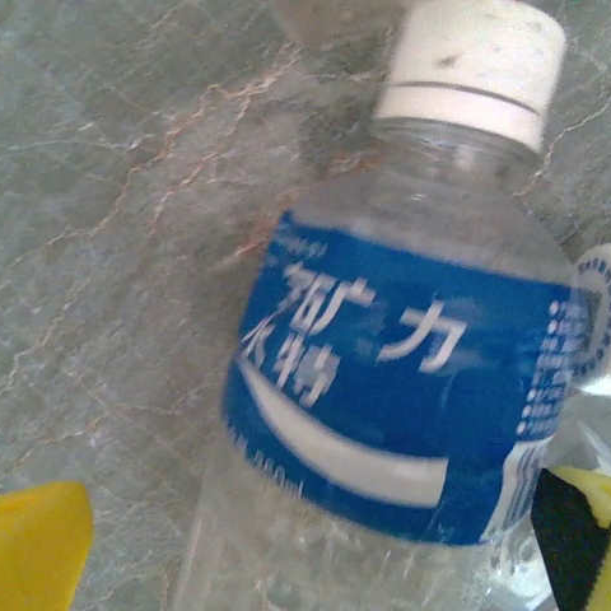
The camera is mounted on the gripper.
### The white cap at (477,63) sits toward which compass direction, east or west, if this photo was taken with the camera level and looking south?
west

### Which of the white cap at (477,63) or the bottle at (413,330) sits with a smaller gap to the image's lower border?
the bottle

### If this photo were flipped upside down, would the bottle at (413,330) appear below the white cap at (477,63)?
no

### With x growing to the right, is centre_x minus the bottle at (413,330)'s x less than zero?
yes

